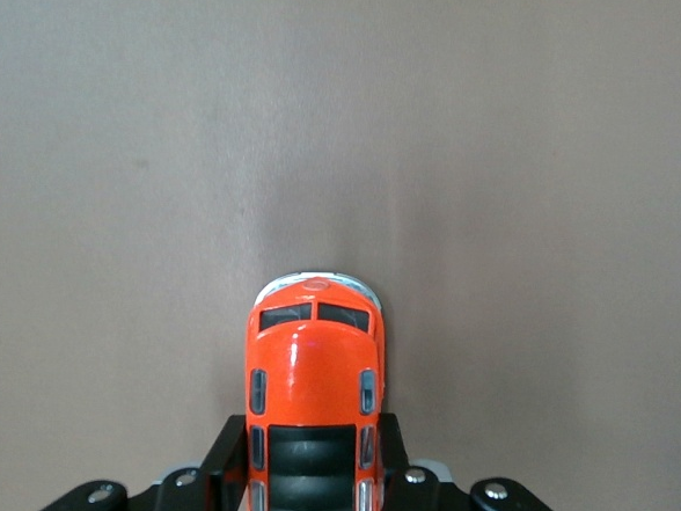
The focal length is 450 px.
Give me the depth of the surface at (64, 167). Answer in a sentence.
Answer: The depth of the surface at (64, 167) is 174 millimeters.
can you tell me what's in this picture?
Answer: a shiny orange toy van with a dark panel on its roof sits between two black gripper jaws over a plain greyish surface.
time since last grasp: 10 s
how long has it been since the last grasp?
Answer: 10 seconds
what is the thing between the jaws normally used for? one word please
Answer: play
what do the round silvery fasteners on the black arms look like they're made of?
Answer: metal
